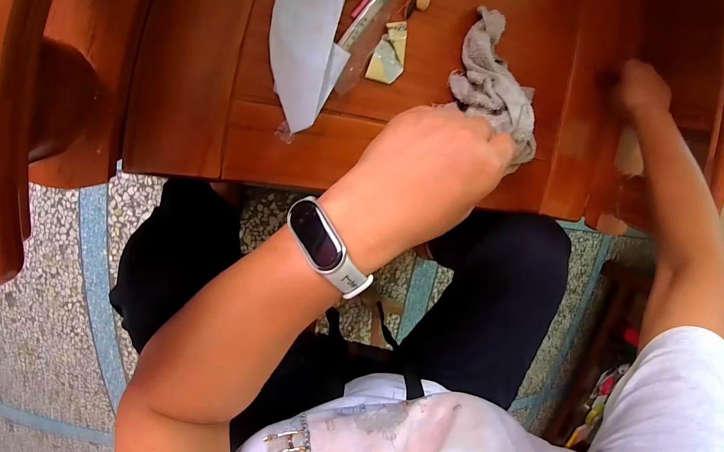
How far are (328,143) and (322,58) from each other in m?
0.080

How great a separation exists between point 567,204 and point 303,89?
1.270 feet

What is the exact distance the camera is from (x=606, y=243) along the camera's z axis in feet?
3.818

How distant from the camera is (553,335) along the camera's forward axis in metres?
1.202

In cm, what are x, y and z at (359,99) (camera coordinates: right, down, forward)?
(-0.4, -11.6, 32.6)

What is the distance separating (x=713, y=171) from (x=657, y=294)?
0.661ft

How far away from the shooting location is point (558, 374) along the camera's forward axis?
4.408 ft

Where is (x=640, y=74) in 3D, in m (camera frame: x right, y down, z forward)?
(0.322, -0.181, 0.314)

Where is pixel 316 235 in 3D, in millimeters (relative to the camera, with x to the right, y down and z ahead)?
(-24, 5, 198)

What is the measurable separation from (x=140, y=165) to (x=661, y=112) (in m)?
0.525

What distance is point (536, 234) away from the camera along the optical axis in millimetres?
437

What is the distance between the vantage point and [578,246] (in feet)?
3.594

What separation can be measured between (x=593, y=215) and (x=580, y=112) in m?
0.153

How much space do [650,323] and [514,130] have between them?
21.3cm

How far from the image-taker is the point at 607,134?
1.426 ft

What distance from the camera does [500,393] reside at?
43.9 cm

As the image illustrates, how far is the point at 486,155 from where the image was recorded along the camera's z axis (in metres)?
0.207

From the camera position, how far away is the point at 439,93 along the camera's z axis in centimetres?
34.6
